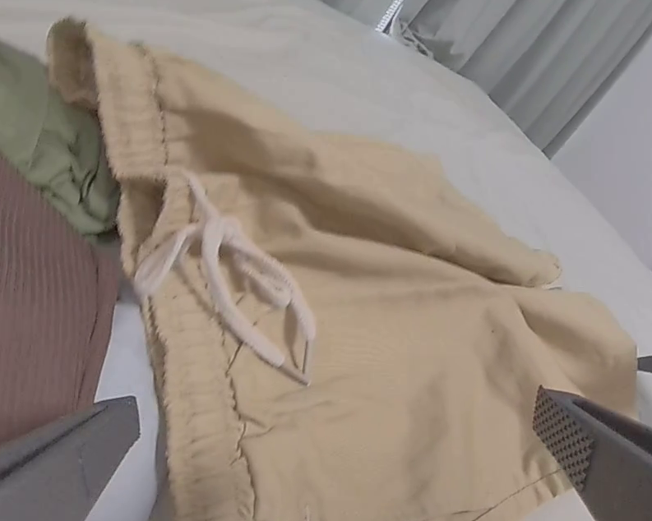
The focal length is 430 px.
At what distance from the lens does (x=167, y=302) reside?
0.577 ft

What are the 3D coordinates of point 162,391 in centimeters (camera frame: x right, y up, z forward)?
(-6.3, -5.2, 15.9)

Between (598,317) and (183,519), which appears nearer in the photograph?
(183,519)

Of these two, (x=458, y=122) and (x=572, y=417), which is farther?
(x=458, y=122)

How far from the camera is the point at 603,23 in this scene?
1.469 meters

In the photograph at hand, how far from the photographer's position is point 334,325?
0.241 m

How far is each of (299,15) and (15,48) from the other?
2.323 ft

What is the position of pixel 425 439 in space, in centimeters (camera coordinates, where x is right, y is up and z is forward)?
(5.3, -9.7, 22.3)

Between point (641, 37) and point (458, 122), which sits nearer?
point (458, 122)

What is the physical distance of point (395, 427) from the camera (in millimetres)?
219

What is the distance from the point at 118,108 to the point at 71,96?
0.052 m

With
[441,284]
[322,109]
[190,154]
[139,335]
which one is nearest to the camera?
[139,335]

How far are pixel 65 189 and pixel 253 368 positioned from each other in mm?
124

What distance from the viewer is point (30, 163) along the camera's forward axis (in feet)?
0.564

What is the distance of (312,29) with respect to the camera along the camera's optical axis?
74.6 centimetres

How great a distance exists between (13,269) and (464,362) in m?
0.265

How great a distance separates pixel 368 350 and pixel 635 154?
217.8 centimetres

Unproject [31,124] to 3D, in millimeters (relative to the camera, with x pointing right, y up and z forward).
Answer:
(-143, 61, 174)

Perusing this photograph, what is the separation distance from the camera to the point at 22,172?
167 mm

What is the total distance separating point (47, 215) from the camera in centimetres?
15.3

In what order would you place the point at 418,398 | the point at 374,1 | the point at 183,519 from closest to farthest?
the point at 183,519 → the point at 418,398 → the point at 374,1

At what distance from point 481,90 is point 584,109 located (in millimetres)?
797

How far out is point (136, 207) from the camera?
0.625ft
